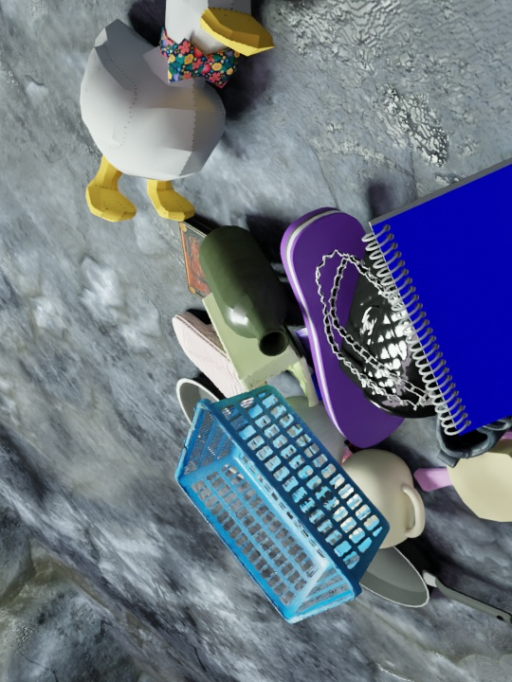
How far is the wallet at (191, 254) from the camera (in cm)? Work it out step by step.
Edges: (194, 216), (205, 296)
Actual size across the view ≈ 10.1 cm
Size in pixels = sqrt((205 - 194)^2 + (296 - 216)^2) = 81 px
Focal length ≈ 870 px
Depth = focal length * actual size / size in pixels = 870 * 10.1 / 81 = 108.5 cm
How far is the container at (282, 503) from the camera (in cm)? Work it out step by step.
Edges: (199, 401), (356, 595)
Actual size across the view ≈ 30.1 cm
Size in pixels = sqrt((356 - 199)^2 + (595 - 401)^2) = 250 px
Depth = focal length * actual size / size in pixels = 870 * 30.1 / 250 = 104.7 cm
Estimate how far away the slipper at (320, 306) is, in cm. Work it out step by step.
Edges: (317, 209), (364, 448)
Actual size across the view ≈ 25.5 cm
Size in pixels = sqrt((364 - 317)^2 + (448 - 209)^2) = 244 px
Depth = focal length * actual size / size in pixels = 870 * 25.5 / 244 = 90.9 cm
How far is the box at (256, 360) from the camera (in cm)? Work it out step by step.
Edges: (202, 299), (318, 403)
Actual size across the view ≈ 17.4 cm
Size in pixels = sqrt((318 - 202)^2 + (403 - 299)^2) = 156 px
Depth = focal length * actual size / size in pixels = 870 * 17.4 / 156 = 97.0 cm
